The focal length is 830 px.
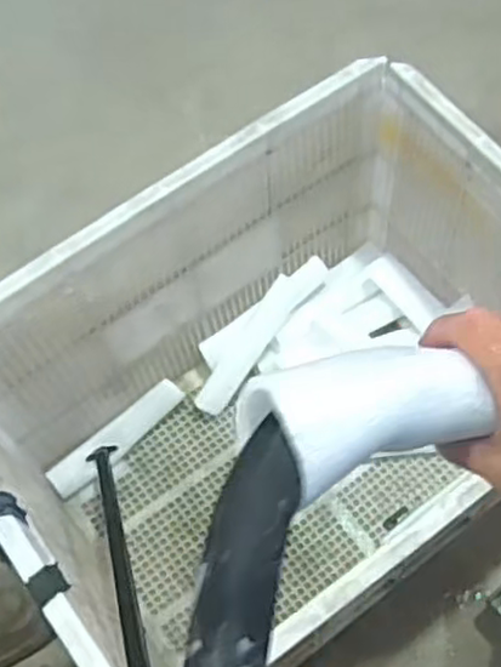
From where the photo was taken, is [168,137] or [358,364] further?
[168,137]

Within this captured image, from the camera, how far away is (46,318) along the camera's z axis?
117.8 cm

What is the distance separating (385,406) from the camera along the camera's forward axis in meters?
0.338

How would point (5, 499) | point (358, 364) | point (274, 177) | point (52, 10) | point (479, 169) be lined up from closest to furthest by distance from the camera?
point (358, 364), point (5, 499), point (479, 169), point (274, 177), point (52, 10)

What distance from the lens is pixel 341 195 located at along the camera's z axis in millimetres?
1470

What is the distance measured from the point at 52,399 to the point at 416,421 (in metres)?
1.088

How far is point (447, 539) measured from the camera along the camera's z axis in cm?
136.0

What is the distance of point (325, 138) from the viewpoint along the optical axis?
1.293 metres

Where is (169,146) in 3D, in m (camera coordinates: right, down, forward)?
(-0.179, -0.416, 1.861)

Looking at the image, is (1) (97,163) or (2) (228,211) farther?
(1) (97,163)

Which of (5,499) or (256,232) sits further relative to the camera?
(256,232)

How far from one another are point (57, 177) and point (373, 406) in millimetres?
1629

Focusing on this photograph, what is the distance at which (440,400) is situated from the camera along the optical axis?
13.96 inches

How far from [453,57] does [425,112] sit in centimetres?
98.5

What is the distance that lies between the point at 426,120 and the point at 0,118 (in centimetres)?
119.6

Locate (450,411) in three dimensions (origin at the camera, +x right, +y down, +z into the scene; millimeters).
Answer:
(88, 35, 360)

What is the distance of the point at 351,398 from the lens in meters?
0.333

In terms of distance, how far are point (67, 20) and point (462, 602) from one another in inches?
64.66

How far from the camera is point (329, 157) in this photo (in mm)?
1347

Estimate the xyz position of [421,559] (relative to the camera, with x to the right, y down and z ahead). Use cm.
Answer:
(28.4, 37.5, 135.2)

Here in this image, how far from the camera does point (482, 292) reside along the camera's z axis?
137.5 centimetres

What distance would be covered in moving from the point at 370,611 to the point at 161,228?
2.321ft

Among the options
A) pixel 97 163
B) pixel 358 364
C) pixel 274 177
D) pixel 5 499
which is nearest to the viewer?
pixel 358 364
